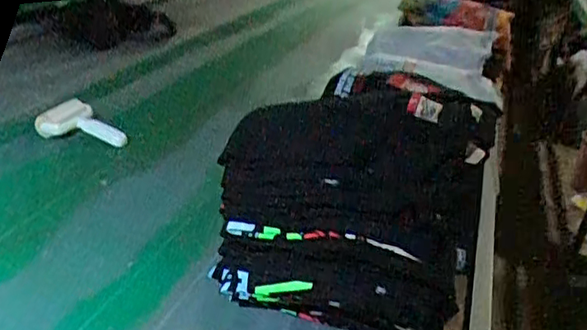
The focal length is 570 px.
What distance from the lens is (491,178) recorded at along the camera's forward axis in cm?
96.0

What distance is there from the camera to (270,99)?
1.355 meters

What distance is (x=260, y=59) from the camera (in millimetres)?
1261

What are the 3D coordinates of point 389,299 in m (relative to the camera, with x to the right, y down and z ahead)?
(0.115, 0.160, 0.686)

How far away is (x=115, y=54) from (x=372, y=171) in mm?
909

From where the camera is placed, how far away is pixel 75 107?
1.060 m

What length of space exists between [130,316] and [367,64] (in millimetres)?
709

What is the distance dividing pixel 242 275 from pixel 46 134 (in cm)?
54.1

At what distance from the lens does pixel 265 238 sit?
0.694 m

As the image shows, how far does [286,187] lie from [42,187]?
25.59 inches

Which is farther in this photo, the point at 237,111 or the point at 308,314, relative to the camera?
the point at 237,111

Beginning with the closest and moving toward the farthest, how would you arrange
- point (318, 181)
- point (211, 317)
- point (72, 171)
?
1. point (318, 181)
2. point (211, 317)
3. point (72, 171)

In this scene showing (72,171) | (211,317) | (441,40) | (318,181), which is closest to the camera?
(318,181)

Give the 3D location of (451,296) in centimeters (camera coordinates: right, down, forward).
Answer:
(18.9, 15.7, 68.6)

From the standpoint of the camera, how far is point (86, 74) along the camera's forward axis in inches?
53.60

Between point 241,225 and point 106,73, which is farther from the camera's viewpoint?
point 106,73

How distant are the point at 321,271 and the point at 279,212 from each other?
0.089 meters

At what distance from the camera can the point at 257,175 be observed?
0.680 meters

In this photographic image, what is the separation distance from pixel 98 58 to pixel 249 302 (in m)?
0.836

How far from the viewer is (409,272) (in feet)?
2.170

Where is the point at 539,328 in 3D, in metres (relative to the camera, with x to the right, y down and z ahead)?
(0.849, 0.565, 1.981)

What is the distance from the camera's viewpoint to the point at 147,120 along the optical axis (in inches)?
57.23

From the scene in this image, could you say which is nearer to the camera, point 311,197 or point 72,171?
point 311,197
